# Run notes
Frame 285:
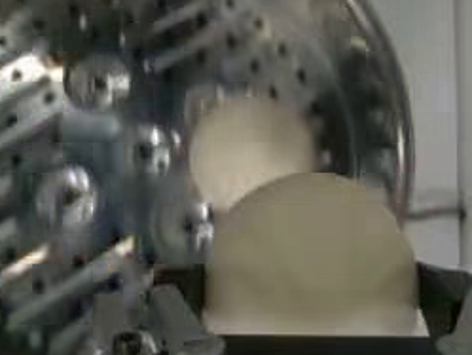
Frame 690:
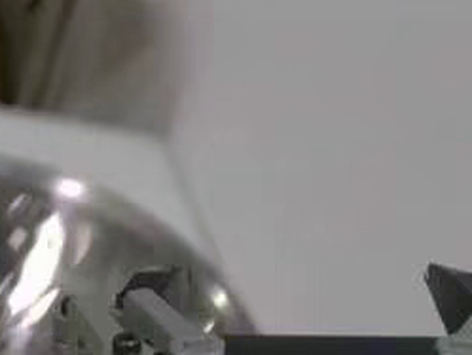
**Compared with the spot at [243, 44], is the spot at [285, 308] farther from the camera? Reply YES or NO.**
NO

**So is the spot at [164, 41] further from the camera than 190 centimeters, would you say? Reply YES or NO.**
NO

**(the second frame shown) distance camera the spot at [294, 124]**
66.5 centimeters

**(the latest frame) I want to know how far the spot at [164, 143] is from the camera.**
93.1 centimeters

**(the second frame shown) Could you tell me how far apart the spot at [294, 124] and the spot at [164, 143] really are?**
31.6 centimeters

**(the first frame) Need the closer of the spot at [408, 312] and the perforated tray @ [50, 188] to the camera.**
the spot at [408, 312]

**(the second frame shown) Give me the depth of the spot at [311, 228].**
61.5 centimeters

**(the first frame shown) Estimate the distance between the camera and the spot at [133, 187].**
37.8 centimeters

